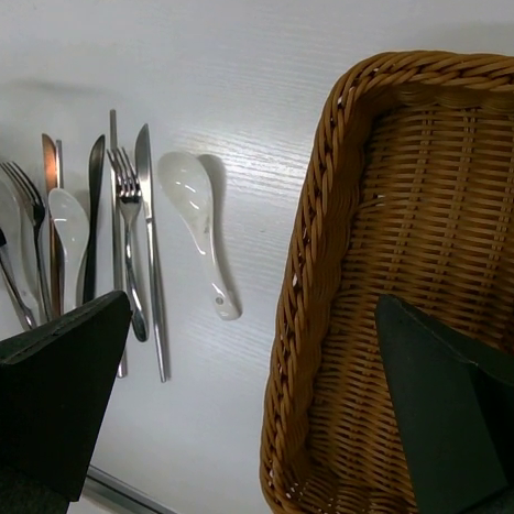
Swinging the camera right or left: which one points it more at the white ceramic spoon at (70, 219)?
[a] left
[b] right
-> a
If the photo were rotated 360 degrees, which side would the white ceramic spoon at (70, 219) end up on, left or right?
[a] left
[b] right
-> a
